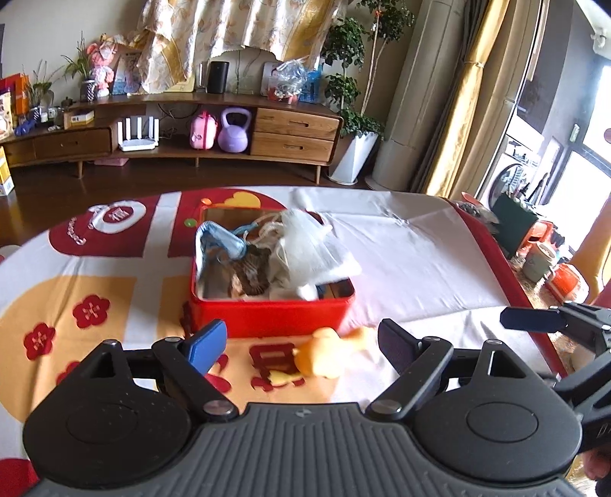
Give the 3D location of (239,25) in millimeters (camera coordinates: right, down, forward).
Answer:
(-361, -1309, 1217)

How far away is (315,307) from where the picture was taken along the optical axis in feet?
0.967

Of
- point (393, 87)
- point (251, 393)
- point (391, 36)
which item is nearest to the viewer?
point (251, 393)

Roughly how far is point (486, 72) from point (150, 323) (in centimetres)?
202.9

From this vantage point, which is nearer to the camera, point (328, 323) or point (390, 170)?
point (328, 323)

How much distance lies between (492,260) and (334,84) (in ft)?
5.074

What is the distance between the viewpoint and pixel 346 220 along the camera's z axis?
0.564 m

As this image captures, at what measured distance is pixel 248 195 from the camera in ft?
1.840

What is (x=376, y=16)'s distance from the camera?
1.214 metres

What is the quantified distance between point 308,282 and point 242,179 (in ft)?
4.837

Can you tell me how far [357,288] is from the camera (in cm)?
41.7

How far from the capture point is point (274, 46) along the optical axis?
1.324 meters

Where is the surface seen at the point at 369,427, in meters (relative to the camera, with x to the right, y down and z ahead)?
(0.014, 0.036, 0.050)

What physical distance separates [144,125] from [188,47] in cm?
54.6

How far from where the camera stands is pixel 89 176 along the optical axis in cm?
136.6

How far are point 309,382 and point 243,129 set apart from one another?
1519mm

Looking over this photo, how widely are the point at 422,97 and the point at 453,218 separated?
133.4 cm

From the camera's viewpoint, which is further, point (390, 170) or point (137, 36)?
point (390, 170)

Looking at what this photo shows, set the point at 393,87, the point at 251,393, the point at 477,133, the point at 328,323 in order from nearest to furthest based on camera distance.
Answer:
1. the point at 251,393
2. the point at 328,323
3. the point at 477,133
4. the point at 393,87

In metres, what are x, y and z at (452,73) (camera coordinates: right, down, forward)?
(0.953, -1.142, 1.358)

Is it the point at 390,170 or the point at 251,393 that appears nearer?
the point at 251,393

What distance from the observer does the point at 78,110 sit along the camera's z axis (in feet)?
3.639

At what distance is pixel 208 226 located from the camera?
12.12 inches
